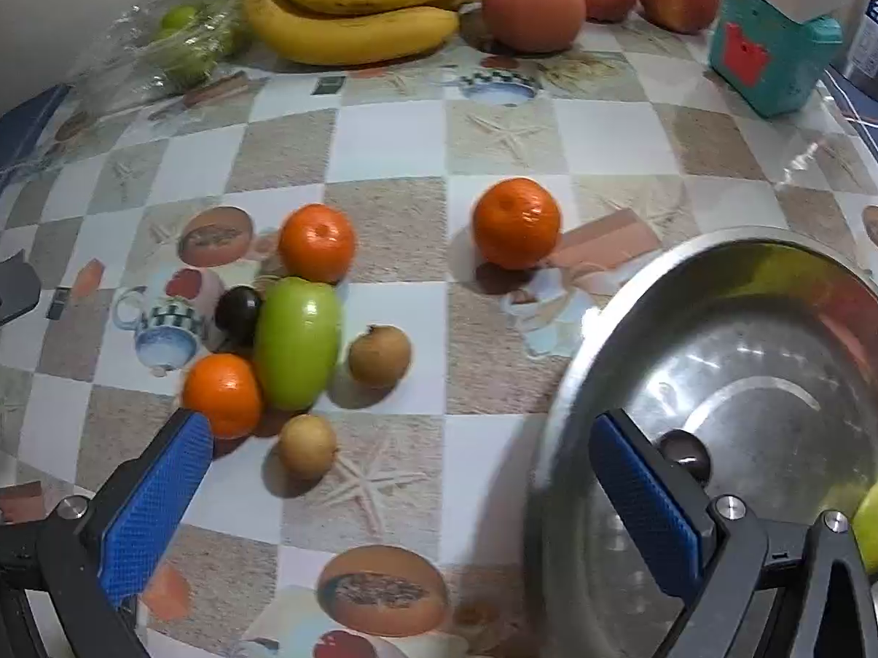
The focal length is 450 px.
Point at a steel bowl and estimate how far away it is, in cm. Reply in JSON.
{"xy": [749, 337], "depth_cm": 16.3}
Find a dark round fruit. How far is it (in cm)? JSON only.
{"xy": [239, 307], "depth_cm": 19.6}
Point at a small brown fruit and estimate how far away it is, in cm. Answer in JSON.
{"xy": [381, 354], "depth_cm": 17.2}
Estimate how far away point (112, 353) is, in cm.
22.0
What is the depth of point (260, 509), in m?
0.17
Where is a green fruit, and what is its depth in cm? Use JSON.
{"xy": [299, 324], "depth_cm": 17.2}
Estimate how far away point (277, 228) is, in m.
0.24
